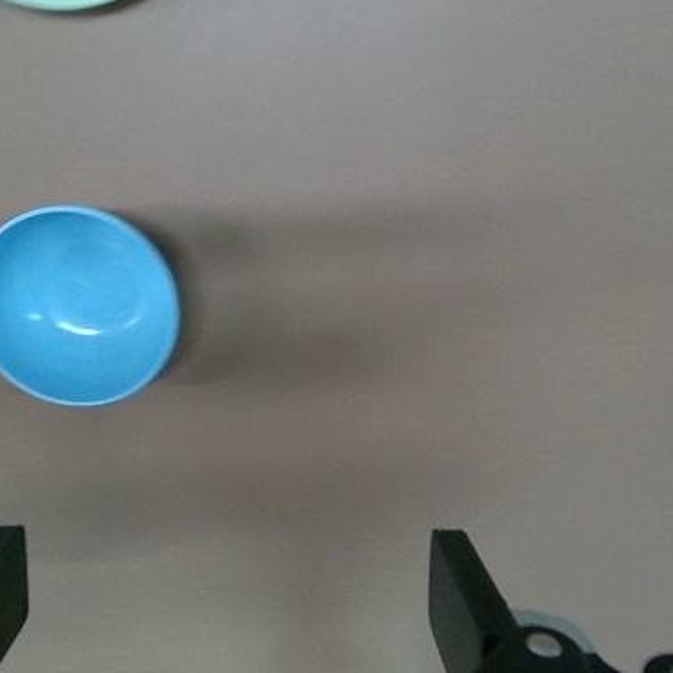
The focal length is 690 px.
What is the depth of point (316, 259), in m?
0.48
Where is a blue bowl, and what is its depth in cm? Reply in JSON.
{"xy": [71, 291], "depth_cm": 47.7}
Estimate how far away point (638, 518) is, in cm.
53.6
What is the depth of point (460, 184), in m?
0.46
